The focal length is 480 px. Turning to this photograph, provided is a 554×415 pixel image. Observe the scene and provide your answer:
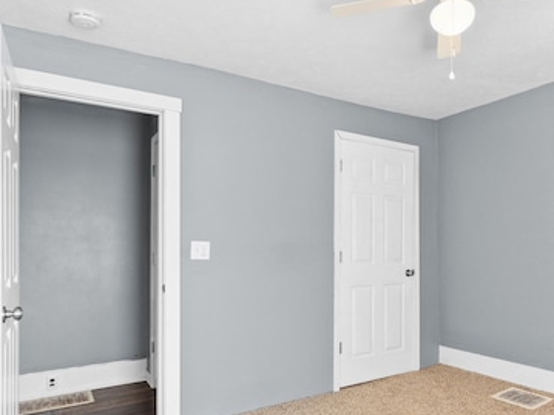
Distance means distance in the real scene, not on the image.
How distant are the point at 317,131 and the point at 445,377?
2.34 meters

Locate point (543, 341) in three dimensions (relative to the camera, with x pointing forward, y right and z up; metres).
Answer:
(3.35, 2.06, -1.04)

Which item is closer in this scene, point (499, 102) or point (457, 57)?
point (457, 57)

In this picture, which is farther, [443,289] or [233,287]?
[443,289]

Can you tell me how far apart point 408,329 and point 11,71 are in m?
3.37

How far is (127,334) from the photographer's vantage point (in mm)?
4379

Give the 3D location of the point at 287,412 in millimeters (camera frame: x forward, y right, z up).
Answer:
(3263, 81, -1438)

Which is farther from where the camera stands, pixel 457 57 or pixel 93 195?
pixel 93 195

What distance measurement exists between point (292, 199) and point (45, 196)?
2008mm

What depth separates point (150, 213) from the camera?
4.45 metres

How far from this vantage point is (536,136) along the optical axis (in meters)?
3.52

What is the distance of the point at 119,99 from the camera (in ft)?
10.3

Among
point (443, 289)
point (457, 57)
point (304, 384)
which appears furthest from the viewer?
point (443, 289)

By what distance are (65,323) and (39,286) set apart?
0.36 meters

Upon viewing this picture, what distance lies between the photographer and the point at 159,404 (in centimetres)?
311

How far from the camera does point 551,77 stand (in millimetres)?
3309

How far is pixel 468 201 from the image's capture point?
162 inches

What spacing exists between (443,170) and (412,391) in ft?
6.77

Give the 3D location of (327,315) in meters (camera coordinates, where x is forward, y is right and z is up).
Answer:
(3.73, 0.41, -0.86)

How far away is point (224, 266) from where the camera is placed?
3368 mm

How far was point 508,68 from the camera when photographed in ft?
10.4

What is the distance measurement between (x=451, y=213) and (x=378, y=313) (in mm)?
1181

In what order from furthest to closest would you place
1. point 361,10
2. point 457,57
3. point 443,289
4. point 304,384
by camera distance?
point 443,289
point 304,384
point 457,57
point 361,10
